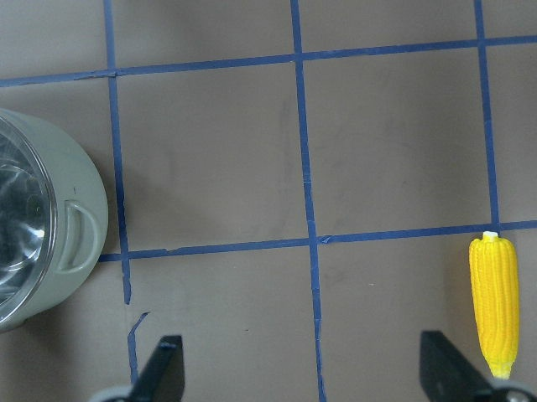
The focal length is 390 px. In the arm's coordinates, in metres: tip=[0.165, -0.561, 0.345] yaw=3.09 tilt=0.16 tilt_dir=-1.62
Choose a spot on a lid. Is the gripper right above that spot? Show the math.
Lid: pixel (27, 196)
Going straight down, the gripper lands at: (282, 260)
Offset right in the image ~ -0.292 m
Offset up in the image ~ 0.085 m
Image right, in the arm's axes = (cos(yaw), sin(yaw)) = (cos(3.09), sin(3.09)) = (-0.999, 0.052)
Image up, in the arm's axes = (-sin(yaw), cos(yaw)) = (-0.052, -0.999)
Move = offset right * image right + offset up * image up = -0.292 * (-0.999, 0.052) + 0.085 * (-0.052, -0.999) = (0.287, -0.100) m
Target = tip + move = (0.165, -0.561) + (0.287, -0.100) = (0.452, -0.661) m
Distance to move = sqrt(0.287**2 + (-0.100)**2) = 0.304 m
Lined up (within 0.02 m)? 0.304 >= 0.02, so no
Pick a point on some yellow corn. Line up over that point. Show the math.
Yellow corn: pixel (492, 255)
Going straight down, the gripper lands at: (282, 260)
Offset right in the image ~ 0.249 m
Offset up in the image ~ 0.005 m
Image right, in the arm's axes = (cos(yaw), sin(yaw)) = (cos(3.09), sin(3.09)) = (-0.999, 0.052)
Image up, in the arm's axes = (-sin(yaw), cos(yaw)) = (-0.052, -0.999)
Move = offset right * image right + offset up * image up = 0.249 * (-0.999, 0.052) + 0.005 * (-0.052, -0.999) = (-0.249, 0.008) m
Target = tip + move = (0.165, -0.561) + (-0.249, 0.008) = (-0.084, -0.553) m
Distance to move = sqrt((-0.249)**2 + 0.008**2) = 0.249 m
Already lined up (within 0.02 m)? 0.249 >= 0.02, so no
